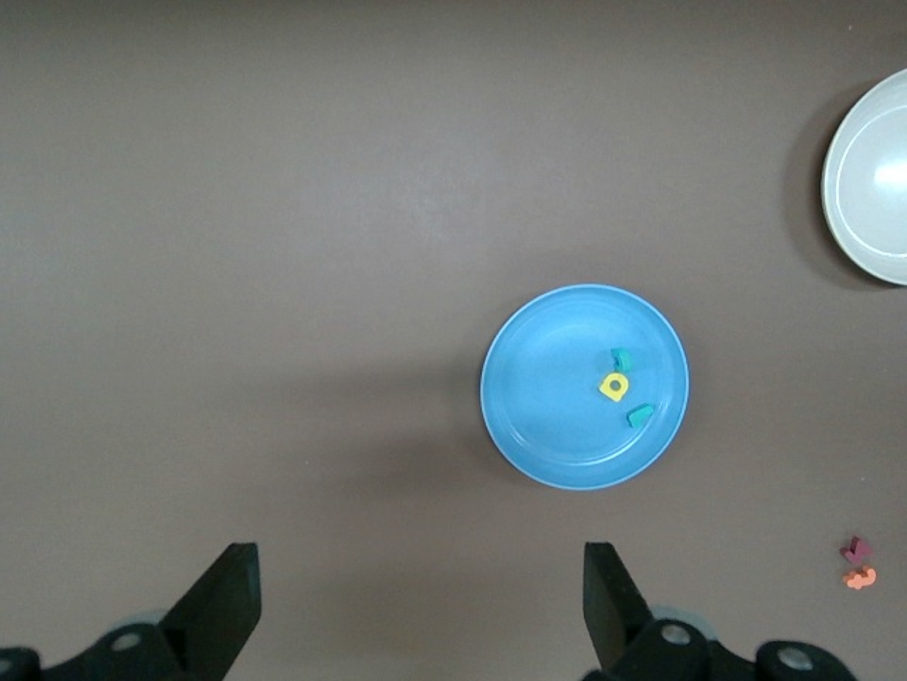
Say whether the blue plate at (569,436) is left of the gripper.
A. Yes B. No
B
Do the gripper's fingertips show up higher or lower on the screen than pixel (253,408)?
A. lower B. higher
A
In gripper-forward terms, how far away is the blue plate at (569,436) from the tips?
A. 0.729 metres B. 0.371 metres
B
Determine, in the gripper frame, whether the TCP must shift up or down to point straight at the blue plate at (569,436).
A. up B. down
B
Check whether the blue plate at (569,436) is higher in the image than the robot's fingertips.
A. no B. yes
B
